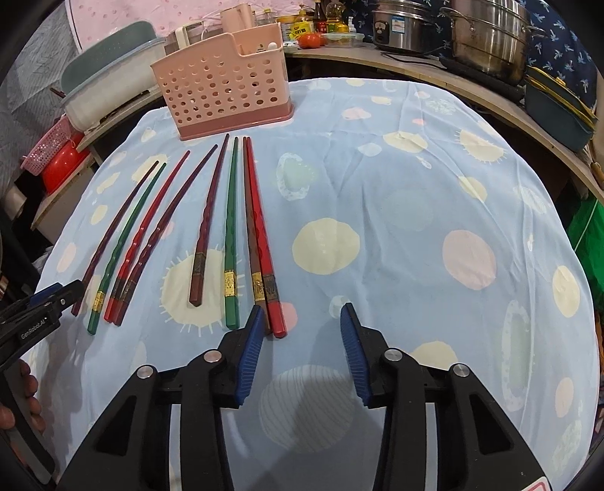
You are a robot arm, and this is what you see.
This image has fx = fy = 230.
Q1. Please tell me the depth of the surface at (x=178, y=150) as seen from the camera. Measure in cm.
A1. 28.5 centimetres.

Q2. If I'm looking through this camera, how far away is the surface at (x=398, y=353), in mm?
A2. 75 millimetres.

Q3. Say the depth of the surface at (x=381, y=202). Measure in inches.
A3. 6.9 inches.

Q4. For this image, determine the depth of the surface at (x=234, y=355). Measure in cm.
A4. 8.0 centimetres.

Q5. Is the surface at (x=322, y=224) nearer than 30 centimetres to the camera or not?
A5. Yes.

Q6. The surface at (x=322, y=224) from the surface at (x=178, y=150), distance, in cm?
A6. 26.3 centimetres.

